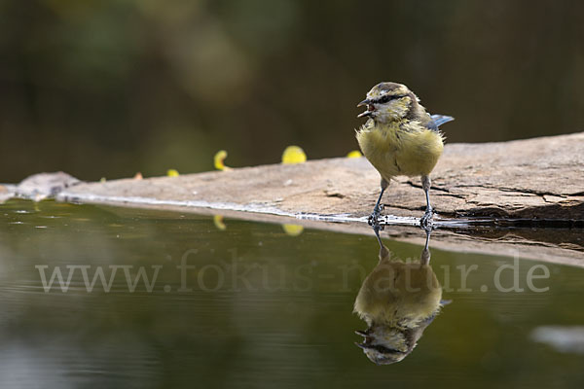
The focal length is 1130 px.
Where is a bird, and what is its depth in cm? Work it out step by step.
Location: (399, 140)
Edges: (389, 82), (422, 226)
Size in the image = sqrt((422 - 389)^2 + (226 - 82)^2) = 148 px
True size ≈ 8.3 cm
Distance = focal length * true size / size in the image = 1130 * 8.3 / 148 = 63.4 cm
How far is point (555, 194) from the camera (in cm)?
63.8
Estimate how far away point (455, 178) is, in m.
0.69
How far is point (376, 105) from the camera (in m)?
0.63
